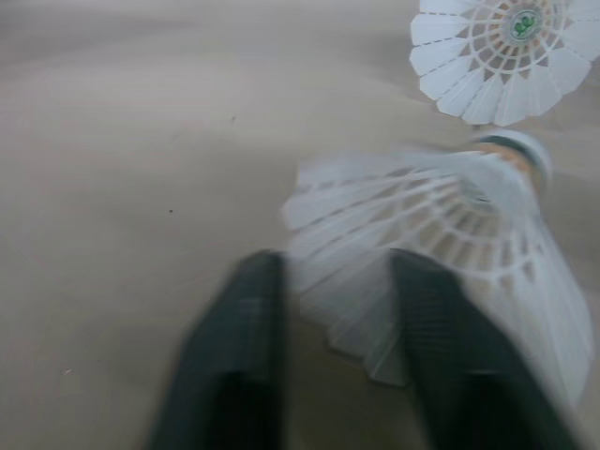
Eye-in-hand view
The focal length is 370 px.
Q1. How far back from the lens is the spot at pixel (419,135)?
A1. 13.5 centimetres

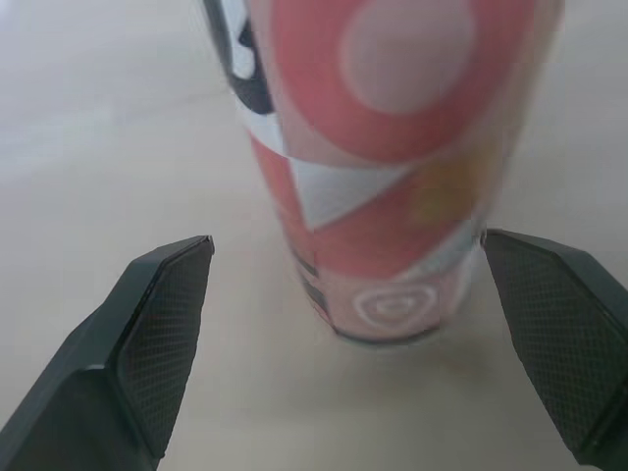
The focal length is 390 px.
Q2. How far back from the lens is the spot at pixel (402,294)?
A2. 10.4 centimetres

